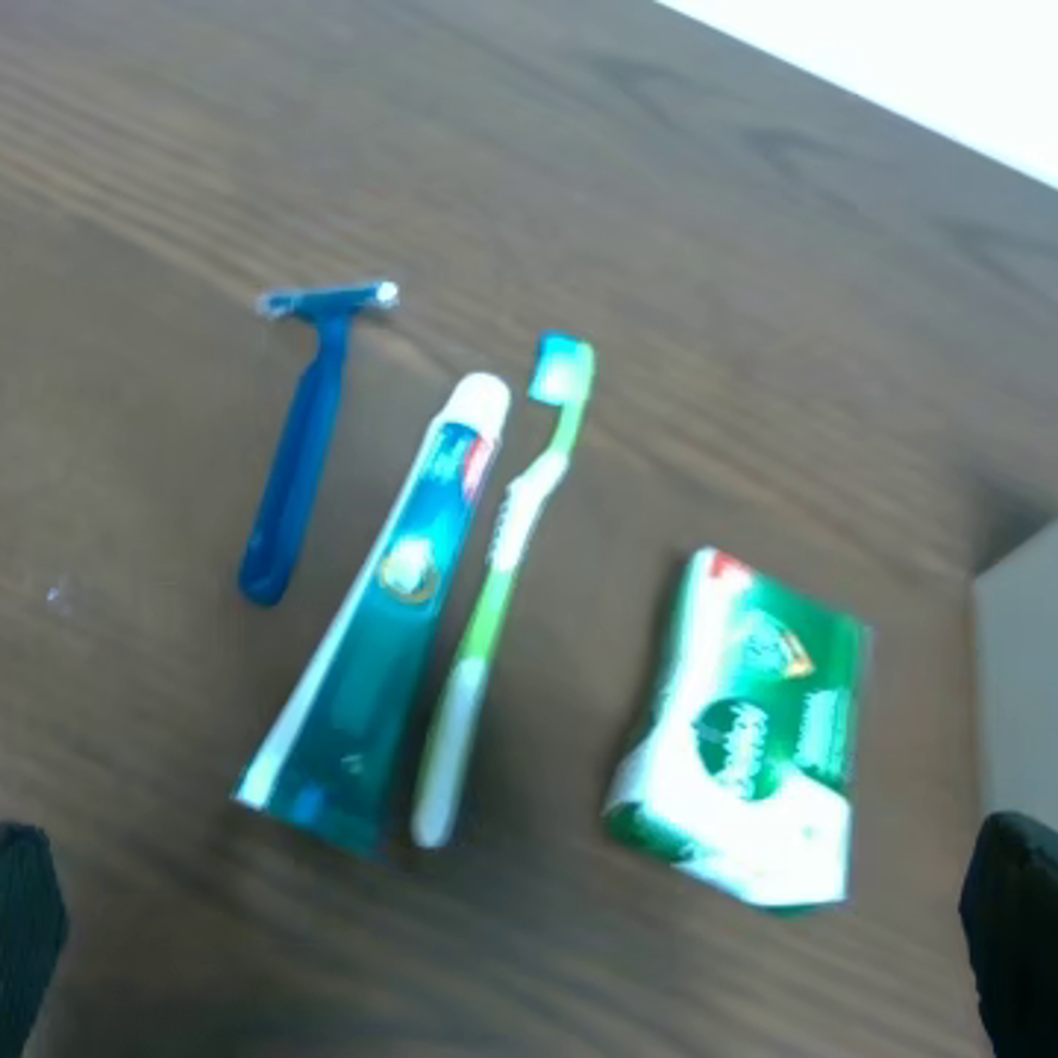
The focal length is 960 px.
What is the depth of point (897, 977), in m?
0.250
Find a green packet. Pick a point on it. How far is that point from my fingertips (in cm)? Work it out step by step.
Where the fingertips would meet: pixel (480, 868), depth ~ 9.5 cm
Green packet: pixel (727, 797), depth ~ 23.3 cm
Ahead = object depth - fingertip depth = 23.3 - 9.5 = 13.8 cm
Right of the fingertips ~ 5.9 cm
Down from the fingertips ~ 3.2 cm
Total distance = sqrt(ahead**2 + right**2 + down**2) = sqrt(13.8**2 + 5.9**2 + 3.2**2) = 15.3 cm
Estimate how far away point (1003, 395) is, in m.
0.417
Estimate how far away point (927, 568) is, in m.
0.339
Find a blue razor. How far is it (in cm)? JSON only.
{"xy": [321, 307], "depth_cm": 31.4}
